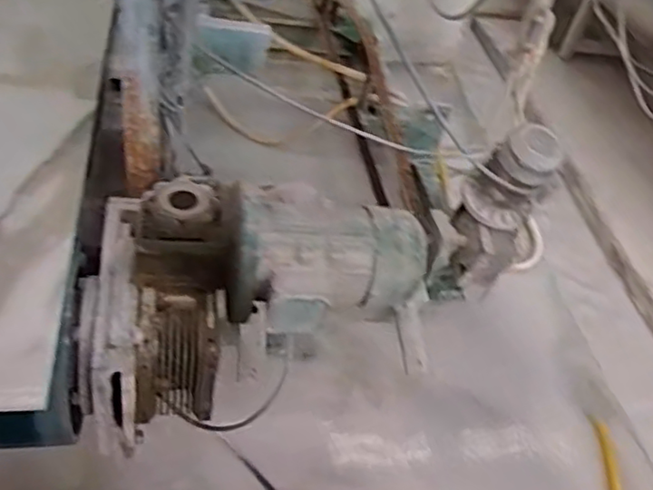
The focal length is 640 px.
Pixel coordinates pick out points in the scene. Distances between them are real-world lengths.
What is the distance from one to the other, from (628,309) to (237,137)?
140.0 centimetres

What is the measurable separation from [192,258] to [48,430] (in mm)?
277

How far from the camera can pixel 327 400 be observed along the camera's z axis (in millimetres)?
1516

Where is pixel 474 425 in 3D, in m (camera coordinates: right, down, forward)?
(0.367, 0.445, 1.591)

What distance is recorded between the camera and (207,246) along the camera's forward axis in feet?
2.56

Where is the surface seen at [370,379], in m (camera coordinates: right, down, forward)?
(0.109, 0.334, 1.595)

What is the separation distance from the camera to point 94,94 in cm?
99.9

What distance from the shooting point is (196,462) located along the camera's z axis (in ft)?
4.42

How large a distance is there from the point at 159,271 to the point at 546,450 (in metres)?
1.17

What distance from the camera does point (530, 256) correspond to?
191.4cm

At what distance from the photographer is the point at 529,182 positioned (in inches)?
56.49

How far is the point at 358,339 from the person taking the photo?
163.5 centimetres

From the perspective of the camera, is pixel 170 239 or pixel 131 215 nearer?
pixel 170 239

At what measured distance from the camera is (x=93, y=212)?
1019mm

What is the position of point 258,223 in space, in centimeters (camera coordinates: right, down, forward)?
(-8.2, -2.6, 77.2)

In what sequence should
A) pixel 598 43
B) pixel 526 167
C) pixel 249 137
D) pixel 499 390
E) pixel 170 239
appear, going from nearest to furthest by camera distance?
pixel 170 239 < pixel 526 167 < pixel 499 390 < pixel 249 137 < pixel 598 43

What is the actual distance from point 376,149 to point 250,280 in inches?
46.75

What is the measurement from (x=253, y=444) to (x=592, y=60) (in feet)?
6.85

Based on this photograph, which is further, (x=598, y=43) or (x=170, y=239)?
(x=598, y=43)

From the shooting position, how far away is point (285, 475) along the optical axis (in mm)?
1377

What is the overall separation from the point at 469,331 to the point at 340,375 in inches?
20.45

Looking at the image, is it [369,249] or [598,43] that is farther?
[598,43]

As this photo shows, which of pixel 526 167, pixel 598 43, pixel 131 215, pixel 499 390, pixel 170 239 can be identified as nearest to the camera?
pixel 170 239
